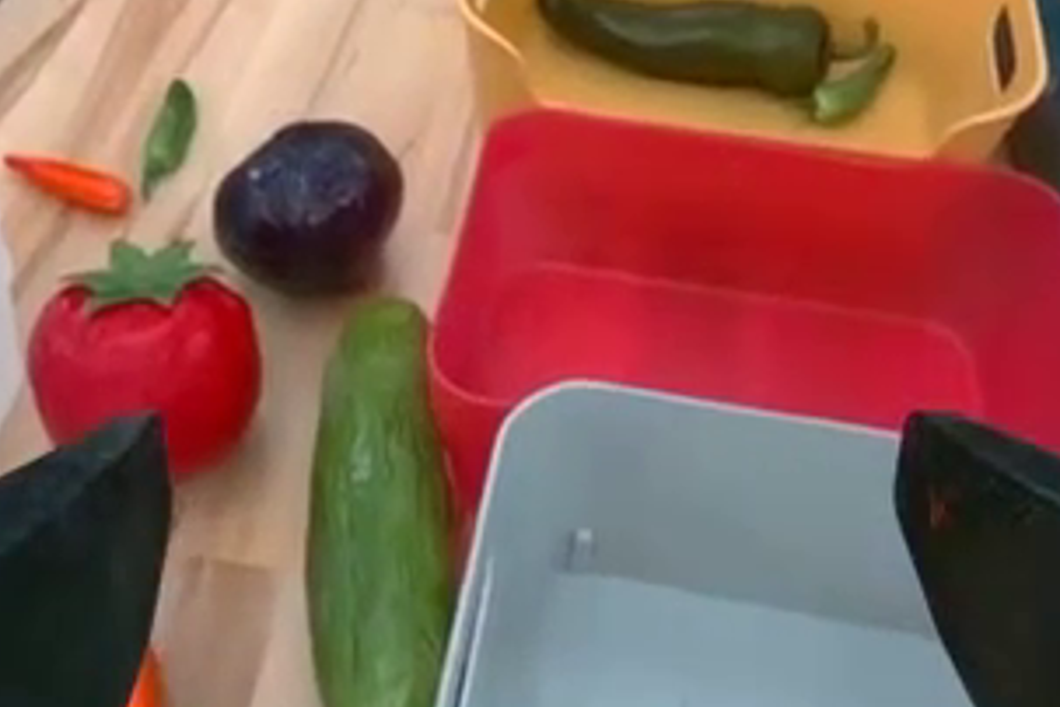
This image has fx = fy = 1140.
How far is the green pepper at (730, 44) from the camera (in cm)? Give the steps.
True size ≈ 12.4 cm
Opposite edges: (543, 24), (832, 56)
Apparent size = sqrt((832 - 543)^2 + (56 - 24)^2) = 291 px
Distance = focal length * true size / apparent size = 1140 * 12.4 / 291 = 48.6 cm
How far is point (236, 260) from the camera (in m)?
0.388
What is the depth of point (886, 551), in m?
0.298
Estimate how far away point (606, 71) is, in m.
0.500
